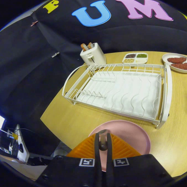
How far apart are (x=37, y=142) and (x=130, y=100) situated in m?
1.255

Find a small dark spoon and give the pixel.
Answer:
(103, 139)

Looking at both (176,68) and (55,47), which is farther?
(55,47)

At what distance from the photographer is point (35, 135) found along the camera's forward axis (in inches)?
33.47

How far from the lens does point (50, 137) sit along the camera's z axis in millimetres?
995

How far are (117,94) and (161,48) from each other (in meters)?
0.578

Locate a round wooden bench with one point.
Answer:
(185, 139)

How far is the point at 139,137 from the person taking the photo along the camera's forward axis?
0.203 metres

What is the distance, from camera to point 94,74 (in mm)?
535

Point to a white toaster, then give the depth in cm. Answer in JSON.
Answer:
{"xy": [92, 54], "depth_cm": 48.6}

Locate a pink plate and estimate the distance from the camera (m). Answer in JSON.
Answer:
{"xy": [131, 133], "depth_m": 0.222}

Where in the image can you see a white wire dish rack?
(118,89)

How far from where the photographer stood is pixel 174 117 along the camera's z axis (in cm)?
18.7

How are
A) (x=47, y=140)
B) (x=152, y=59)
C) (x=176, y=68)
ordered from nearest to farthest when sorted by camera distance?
(x=176, y=68) < (x=152, y=59) < (x=47, y=140)

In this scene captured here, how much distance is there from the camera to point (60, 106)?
0.516m

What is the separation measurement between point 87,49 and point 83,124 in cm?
49.6

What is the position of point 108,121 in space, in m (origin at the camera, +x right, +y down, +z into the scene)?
(0.044, 0.099, 0.261)

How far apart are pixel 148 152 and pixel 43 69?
3.545 feet

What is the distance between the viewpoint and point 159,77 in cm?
31.0

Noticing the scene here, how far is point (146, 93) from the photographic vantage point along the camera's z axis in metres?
0.298

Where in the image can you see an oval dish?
(179, 62)

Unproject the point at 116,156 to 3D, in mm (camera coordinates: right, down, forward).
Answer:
(22, 76, 72)

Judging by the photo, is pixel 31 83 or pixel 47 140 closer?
pixel 31 83
